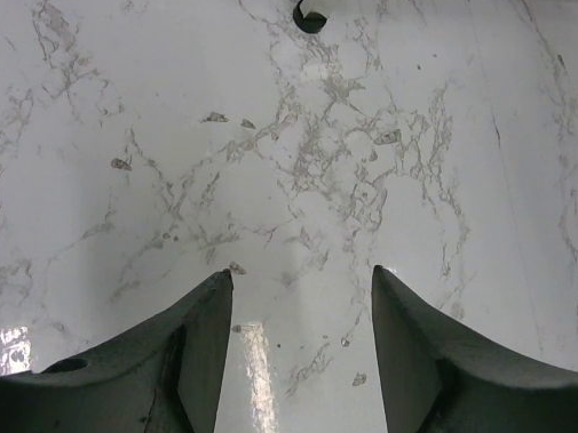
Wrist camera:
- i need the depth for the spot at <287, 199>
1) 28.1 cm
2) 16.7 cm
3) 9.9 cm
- 1
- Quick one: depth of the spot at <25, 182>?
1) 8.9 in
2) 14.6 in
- 1
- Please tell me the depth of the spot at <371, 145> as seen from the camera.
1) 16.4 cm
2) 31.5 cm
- 2
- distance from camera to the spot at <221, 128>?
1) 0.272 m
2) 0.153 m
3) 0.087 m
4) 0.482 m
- 1
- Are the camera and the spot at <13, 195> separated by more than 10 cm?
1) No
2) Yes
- 2
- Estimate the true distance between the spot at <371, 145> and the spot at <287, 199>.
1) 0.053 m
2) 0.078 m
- 2
